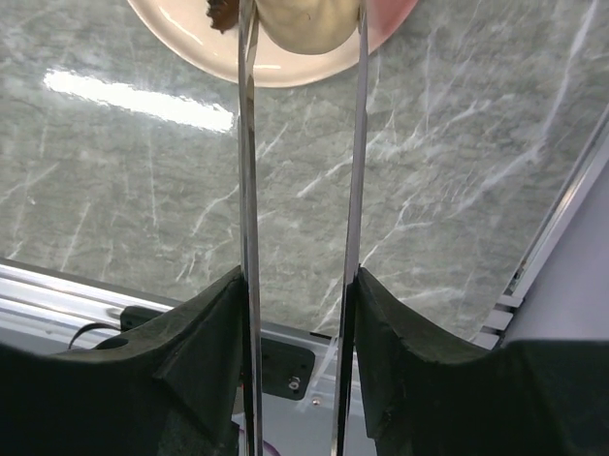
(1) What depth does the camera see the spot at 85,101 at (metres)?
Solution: The distance from the camera to the spot at 85,101 is 0.293 m.
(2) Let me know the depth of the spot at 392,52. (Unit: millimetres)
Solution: The spot at 392,52 has a depth from the camera of 249 mm.
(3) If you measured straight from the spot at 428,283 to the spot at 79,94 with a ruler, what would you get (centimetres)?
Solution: The distance separating the spot at 428,283 and the spot at 79,94 is roughly 32.0 cm.
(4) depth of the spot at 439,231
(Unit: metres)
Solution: The depth of the spot at 439,231 is 0.306 m.
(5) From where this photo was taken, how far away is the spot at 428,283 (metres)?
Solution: Measured from the camera, the spot at 428,283 is 0.331 m away.
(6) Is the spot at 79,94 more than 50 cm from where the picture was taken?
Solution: No.
